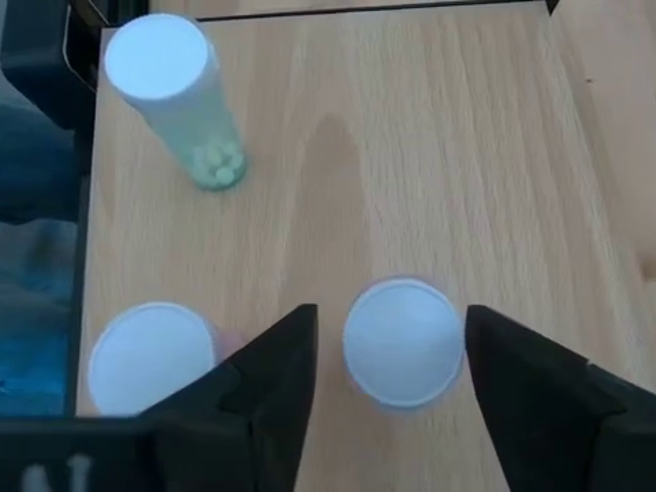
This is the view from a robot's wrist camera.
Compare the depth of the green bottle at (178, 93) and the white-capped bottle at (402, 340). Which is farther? The green bottle
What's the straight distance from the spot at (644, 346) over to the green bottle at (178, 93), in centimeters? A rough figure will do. Roughly 17 cm
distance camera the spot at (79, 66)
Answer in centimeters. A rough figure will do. Roughly 18 cm
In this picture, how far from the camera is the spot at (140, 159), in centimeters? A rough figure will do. Roughly 18 cm
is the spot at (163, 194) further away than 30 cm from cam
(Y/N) N
